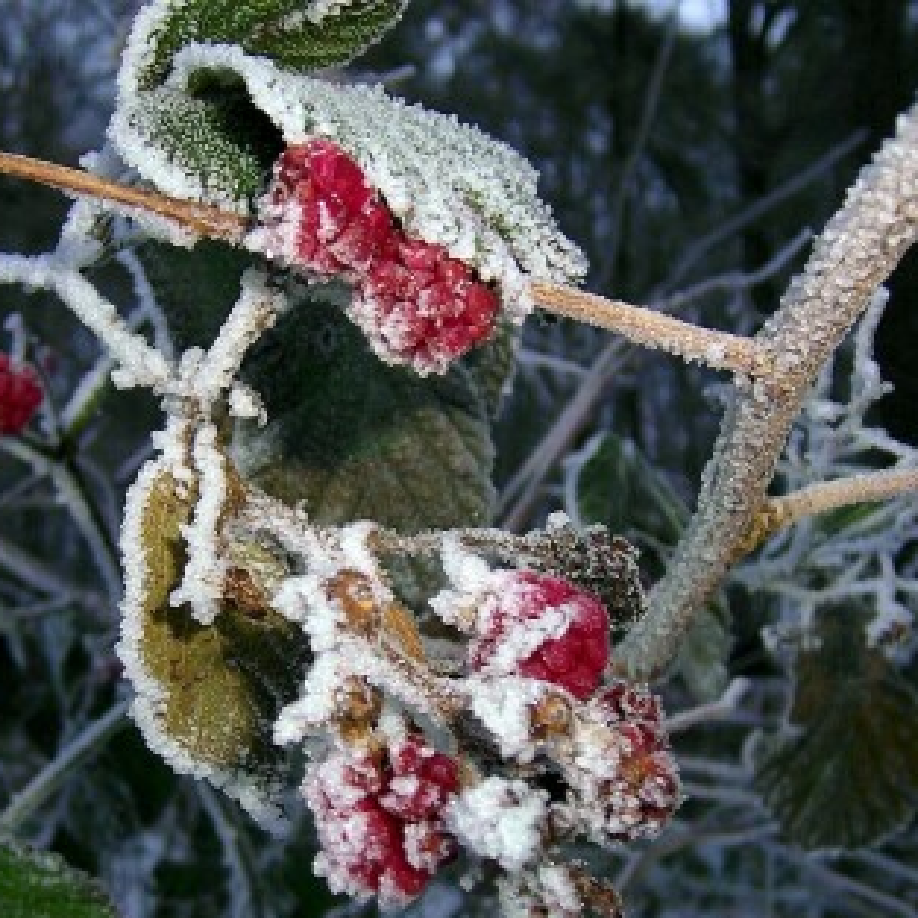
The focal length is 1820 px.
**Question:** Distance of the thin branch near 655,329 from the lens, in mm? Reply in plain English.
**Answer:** In camera coordinates, the thin branch near 655,329 has a depth of 155 mm.

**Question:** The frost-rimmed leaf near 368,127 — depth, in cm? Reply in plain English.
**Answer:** From the viewpoint of this photo, the frost-rimmed leaf near 368,127 is 16.3 cm away.

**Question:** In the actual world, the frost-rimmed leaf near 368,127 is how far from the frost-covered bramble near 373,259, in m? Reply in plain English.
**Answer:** The straight-line distance between the frost-rimmed leaf near 368,127 and the frost-covered bramble near 373,259 is 0.012 m.

